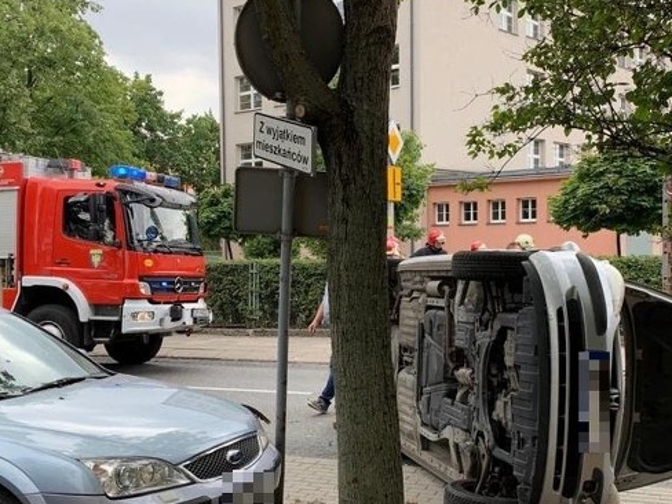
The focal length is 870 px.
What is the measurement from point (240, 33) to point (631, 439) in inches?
128

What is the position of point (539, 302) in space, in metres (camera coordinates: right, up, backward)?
(1.02, -0.26, -4.42)

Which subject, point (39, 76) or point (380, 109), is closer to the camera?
point (380, 109)

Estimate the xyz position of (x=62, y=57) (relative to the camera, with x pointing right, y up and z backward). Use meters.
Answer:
(-10.65, 7.57, -33.77)

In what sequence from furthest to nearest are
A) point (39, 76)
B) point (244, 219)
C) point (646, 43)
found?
point (39, 76) → point (244, 219) → point (646, 43)

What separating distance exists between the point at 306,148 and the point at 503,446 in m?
2.04

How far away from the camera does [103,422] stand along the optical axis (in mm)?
4302

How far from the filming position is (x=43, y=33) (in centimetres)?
3312

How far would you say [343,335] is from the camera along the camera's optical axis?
4188 millimetres

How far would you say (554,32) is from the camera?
3.96m

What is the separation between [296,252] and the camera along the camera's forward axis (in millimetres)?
26863

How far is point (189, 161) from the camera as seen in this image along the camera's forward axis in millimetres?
58462

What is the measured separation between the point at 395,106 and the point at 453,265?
31.0 metres

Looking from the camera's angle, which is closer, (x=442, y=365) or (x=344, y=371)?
(x=344, y=371)

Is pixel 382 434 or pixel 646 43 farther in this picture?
pixel 382 434

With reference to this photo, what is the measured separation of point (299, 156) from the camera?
15.4 ft

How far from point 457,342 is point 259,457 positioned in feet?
5.44

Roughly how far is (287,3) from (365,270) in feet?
4.35

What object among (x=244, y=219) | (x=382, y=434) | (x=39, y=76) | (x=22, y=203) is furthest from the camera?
(x=39, y=76)

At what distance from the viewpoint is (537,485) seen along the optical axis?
457 cm

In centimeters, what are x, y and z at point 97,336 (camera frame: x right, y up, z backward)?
(-342, -121, -1229)

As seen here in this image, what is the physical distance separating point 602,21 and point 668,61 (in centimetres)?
30

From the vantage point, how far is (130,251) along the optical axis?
39.4ft
